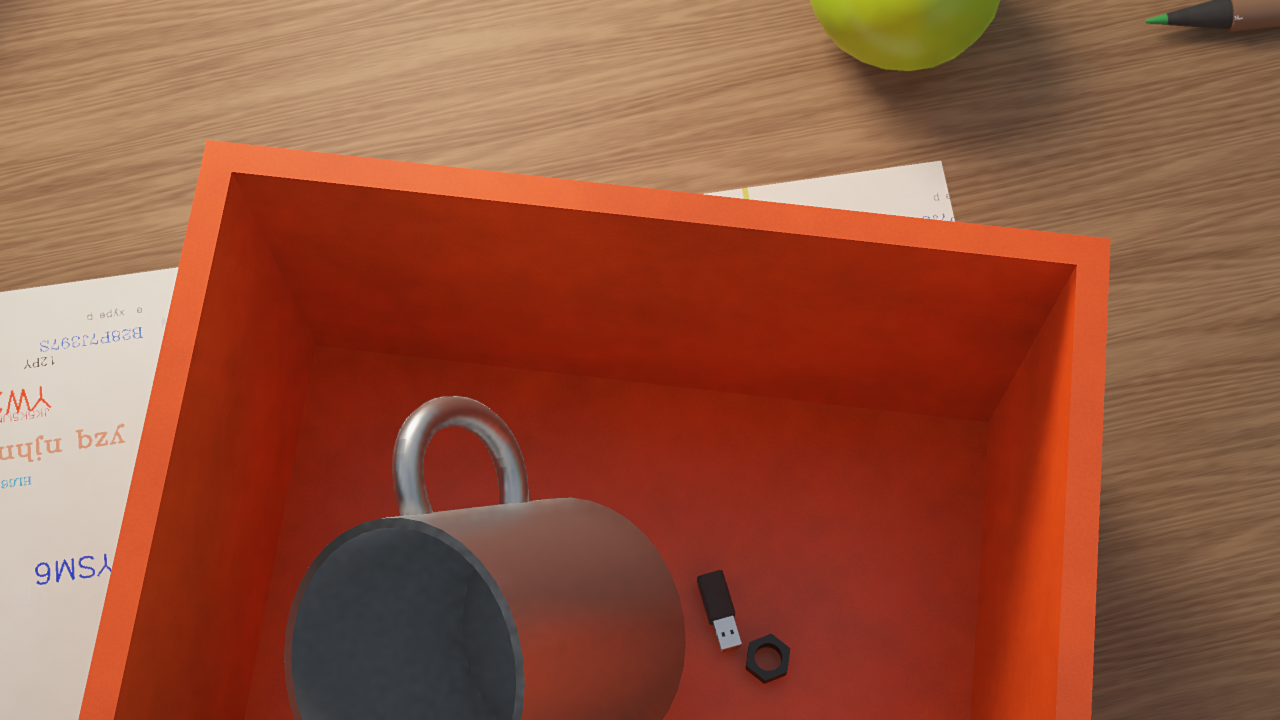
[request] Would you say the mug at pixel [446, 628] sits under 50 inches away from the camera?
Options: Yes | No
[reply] Yes
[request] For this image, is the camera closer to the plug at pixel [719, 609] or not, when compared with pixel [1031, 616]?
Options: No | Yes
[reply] No
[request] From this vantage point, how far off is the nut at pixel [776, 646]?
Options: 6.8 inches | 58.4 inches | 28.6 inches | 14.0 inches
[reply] 28.6 inches
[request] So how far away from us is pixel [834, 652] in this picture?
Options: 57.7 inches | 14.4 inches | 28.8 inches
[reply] 28.8 inches
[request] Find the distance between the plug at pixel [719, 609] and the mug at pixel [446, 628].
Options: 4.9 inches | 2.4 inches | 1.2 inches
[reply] 4.9 inches
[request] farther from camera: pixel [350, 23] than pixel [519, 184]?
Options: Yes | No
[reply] Yes
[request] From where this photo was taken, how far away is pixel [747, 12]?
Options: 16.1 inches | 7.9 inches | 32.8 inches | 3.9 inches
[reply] 32.8 inches
